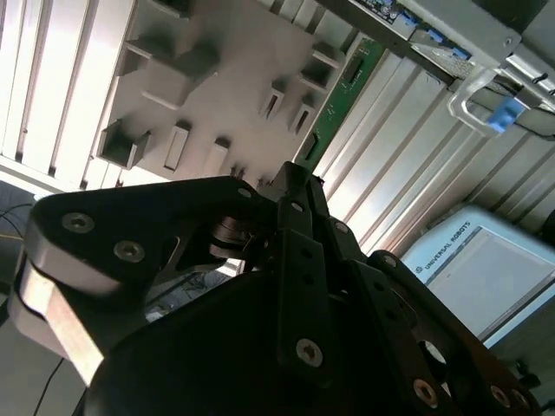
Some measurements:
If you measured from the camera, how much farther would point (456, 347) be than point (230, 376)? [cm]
3.4cm
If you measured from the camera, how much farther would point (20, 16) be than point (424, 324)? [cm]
23.4cm
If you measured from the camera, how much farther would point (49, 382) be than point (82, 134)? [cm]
99.8cm
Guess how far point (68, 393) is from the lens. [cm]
144.0cm
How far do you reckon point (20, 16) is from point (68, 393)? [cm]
160.6cm
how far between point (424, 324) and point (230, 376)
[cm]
6.9cm
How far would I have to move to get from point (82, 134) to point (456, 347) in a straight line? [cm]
43.1cm
